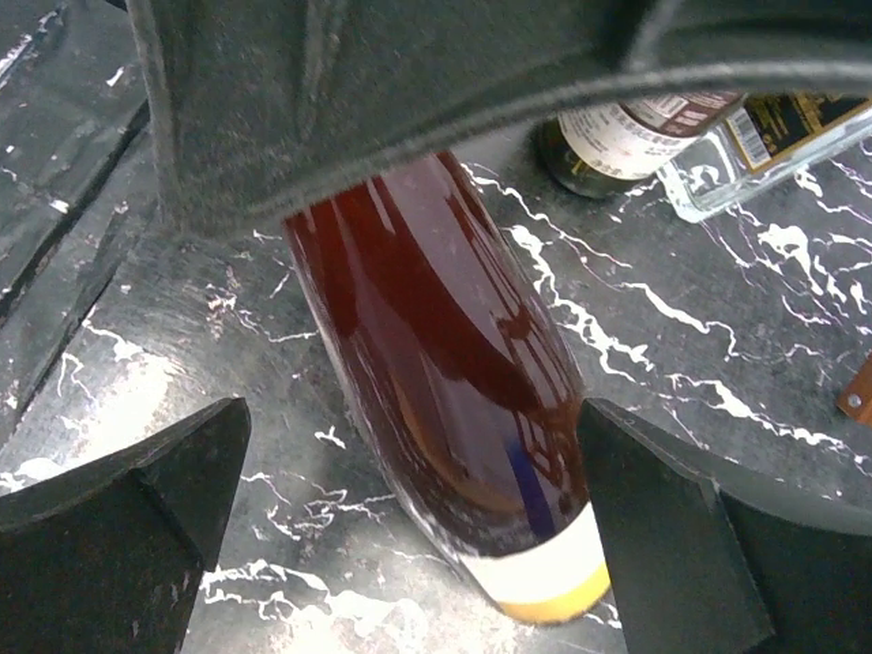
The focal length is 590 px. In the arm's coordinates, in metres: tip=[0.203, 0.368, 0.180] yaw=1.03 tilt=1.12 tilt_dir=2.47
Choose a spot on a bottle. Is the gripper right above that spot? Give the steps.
Bottle: at (608, 143)
Spot straight below the gripper: (328, 439)
Offset right in the picture ≈ 0.131 m
Offset up in the picture ≈ 0.149 m
Picture right, in the arm's axes = (cos(yaw), sin(yaw)) = (cos(1.03), sin(1.03)) = (0.515, 0.857)
Picture up, in the arm's axes = (-sin(yaw), cos(yaw)) = (-0.857, 0.515)
Move = offset right · picture right + offset up · picture up = 0.131 · (0.515, 0.857) + 0.149 · (-0.857, 0.515) = (-0.060, 0.189) m
New position = tip + move = (0.203, 0.368) + (-0.060, 0.189) = (0.143, 0.557) m
Distance to move = √((-0.060)² + 0.189²) = 0.198 m
Lined up (within 0.02 m)? 0.198 ≥ 0.02, so no
